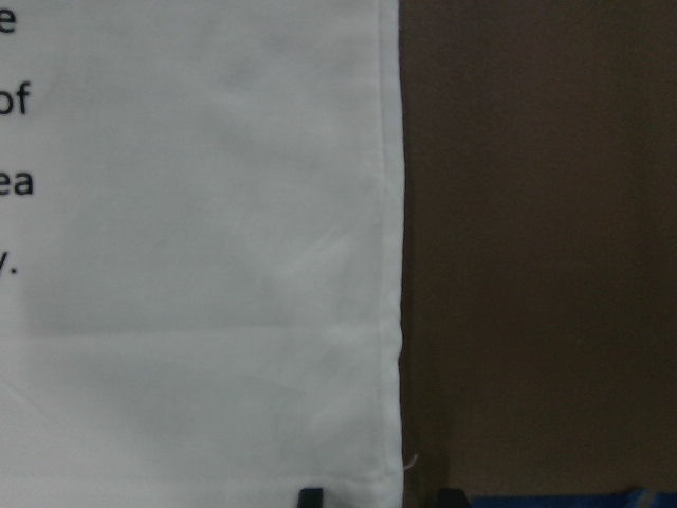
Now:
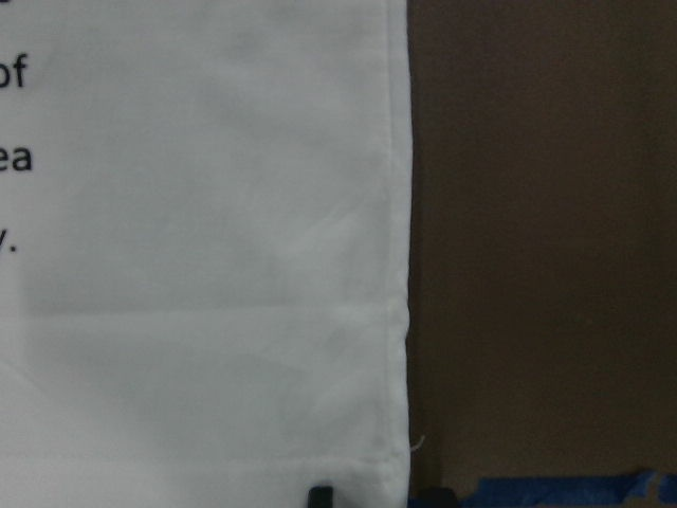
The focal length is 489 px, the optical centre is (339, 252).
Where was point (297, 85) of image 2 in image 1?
[292, 111]
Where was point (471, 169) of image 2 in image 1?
[462, 193]
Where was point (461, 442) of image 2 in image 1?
[454, 461]
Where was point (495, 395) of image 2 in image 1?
[487, 414]
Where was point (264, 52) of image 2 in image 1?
[260, 80]
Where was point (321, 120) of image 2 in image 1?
[315, 145]
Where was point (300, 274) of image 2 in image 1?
[295, 295]
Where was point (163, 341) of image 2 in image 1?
[160, 361]
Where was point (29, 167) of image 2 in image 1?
[30, 191]
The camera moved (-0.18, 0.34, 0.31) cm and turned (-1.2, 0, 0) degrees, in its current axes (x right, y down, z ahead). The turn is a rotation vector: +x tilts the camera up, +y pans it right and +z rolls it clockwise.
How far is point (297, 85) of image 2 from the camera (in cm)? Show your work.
In image 1: (292, 111)
Lens distortion: small
With the camera's turn undone = (292, 111) rotated by (1.2, 0, 0) degrees = (292, 100)
Disparity in y = 100 − 85 = 15 px
Pixels from centre = 100 − 252 = -152 px
Depth = (focal length × move down − pixels from centre × move ahead) ÷ disparity = (489 × 0.34 − (-152) × 0.31) ÷ 15 = (166.26 − (-47.12)) ÷ 15 = 213.38 ÷ 15 = 14.2 cm
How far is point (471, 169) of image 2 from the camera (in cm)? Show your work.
In image 1: (462, 193)
Lens distortion: small
With the camera's turn undone = (462, 193) rotated by (1.2, 0, 0) degrees = (462, 183)
Disparity in y = 183 − 169 = 14 px
Pixels from centre = 183 − 252 = -69 px
Depth = (focal length × move down − pixels from centre × move ahead) ÷ disparity = (489 × 0.34 − (-69) × 0.31) ÷ 14 = (166.26 − (-21.39)) ÷ 14 = 187.65 ÷ 14 = 13.4 cm
